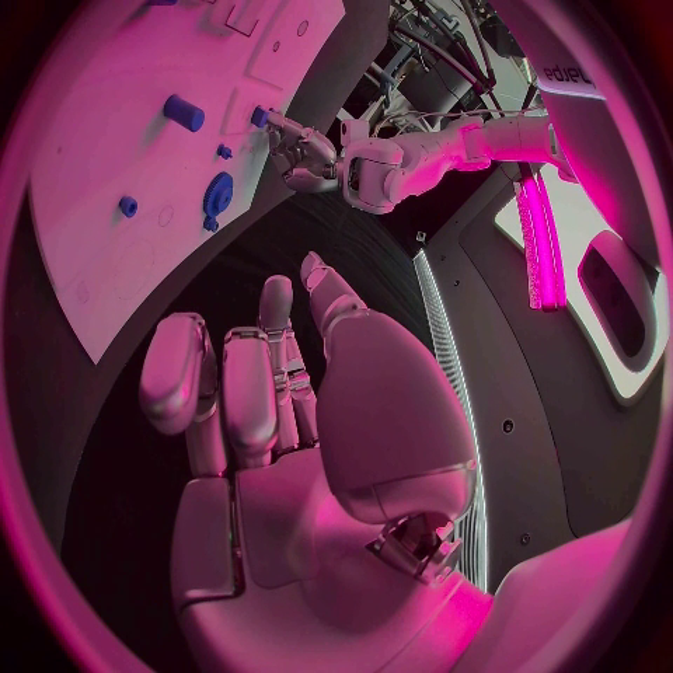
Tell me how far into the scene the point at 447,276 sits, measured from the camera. That's 201 cm.
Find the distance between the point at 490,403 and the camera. Its depth is about 106 cm.
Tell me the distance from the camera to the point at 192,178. It's 17 cm away.
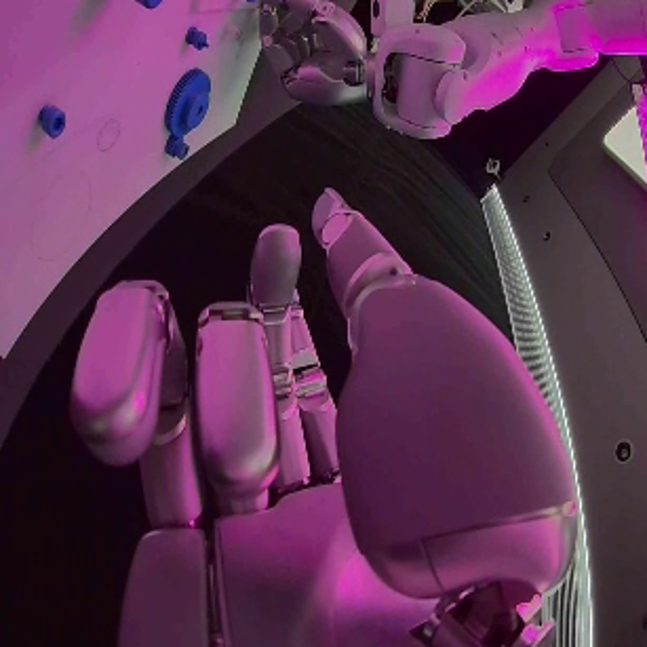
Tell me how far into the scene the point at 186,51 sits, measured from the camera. That's 20 cm.
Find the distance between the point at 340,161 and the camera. Its depth is about 142 cm.
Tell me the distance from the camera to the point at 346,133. It's 161 cm away.
